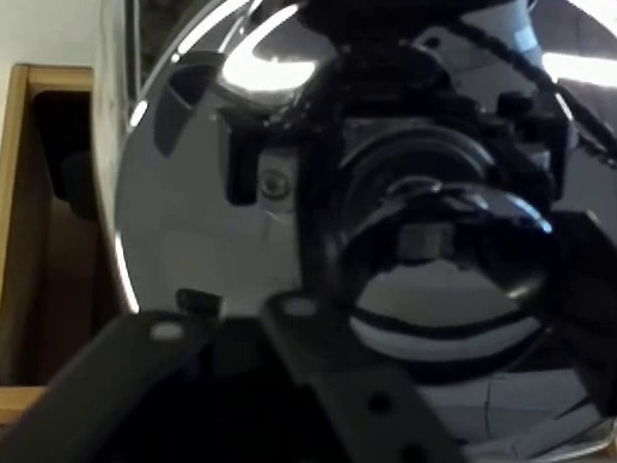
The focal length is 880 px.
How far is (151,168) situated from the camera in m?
0.173

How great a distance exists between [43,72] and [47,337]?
0.138m

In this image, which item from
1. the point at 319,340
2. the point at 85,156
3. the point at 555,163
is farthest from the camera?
the point at 85,156

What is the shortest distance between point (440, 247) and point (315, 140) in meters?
0.033

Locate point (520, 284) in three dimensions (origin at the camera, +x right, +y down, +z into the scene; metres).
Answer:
(0.038, 0.009, 0.162)

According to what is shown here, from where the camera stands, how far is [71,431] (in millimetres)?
98

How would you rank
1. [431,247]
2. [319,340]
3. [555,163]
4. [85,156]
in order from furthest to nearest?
[85,156] → [555,163] → [431,247] → [319,340]

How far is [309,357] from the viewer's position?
111mm

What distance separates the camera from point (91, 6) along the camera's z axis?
1.159 ft

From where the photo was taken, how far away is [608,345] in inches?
5.51

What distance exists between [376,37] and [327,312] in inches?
2.48

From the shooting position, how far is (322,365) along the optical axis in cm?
10.7

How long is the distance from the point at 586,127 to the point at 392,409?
99 mm

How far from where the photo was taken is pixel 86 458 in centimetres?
9.4

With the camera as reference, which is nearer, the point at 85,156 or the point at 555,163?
the point at 555,163

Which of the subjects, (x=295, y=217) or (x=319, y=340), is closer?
(x=319, y=340)

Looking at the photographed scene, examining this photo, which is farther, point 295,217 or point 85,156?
point 85,156

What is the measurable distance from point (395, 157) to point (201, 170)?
1.54 inches

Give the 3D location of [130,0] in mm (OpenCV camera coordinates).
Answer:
(-41, -54, 200)

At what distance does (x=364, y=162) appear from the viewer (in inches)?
6.44

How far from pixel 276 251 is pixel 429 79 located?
4.6 cm

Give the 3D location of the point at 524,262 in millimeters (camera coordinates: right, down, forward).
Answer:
(39, 5, 160)

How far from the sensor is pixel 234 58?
16.6 centimetres
